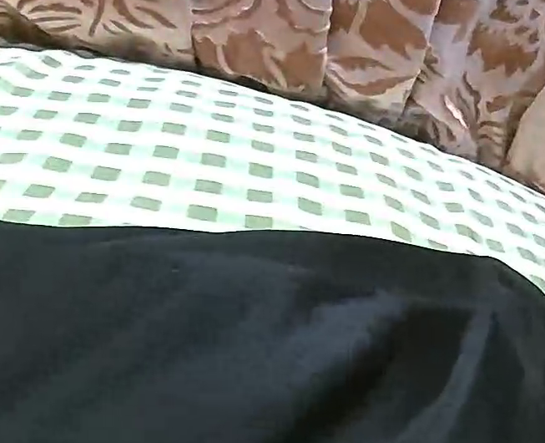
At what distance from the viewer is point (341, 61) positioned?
16.23 inches

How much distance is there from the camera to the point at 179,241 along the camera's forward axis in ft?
0.64

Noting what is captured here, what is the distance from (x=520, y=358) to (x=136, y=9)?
0.36 meters

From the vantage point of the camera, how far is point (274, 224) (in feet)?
0.89

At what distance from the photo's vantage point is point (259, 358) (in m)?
0.17

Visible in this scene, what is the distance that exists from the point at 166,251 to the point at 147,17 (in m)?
0.28

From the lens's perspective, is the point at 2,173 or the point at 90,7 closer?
the point at 2,173

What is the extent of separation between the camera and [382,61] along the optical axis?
40.4cm

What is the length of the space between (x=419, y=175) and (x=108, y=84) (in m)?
0.24

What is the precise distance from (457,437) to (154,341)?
11.6cm

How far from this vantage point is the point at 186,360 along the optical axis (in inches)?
6.31

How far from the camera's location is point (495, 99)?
1.427 feet

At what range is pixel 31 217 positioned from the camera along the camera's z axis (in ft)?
0.75

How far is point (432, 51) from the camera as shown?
393mm

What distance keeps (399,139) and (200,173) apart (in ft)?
0.67

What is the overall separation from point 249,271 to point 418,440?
0.284 feet

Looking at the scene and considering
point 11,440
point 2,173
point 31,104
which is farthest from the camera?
point 31,104

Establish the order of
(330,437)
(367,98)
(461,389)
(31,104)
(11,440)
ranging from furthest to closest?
(367,98)
(31,104)
(461,389)
(330,437)
(11,440)

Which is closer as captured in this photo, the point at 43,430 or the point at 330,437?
the point at 43,430

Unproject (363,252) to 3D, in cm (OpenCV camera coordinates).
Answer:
(3.8, 1.2, 21.5)

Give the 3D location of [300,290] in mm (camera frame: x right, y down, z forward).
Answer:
(10, 25, 191)

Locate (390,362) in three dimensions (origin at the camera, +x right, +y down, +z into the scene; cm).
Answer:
(4.4, 4.8, 18.0)

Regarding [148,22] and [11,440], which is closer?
[11,440]
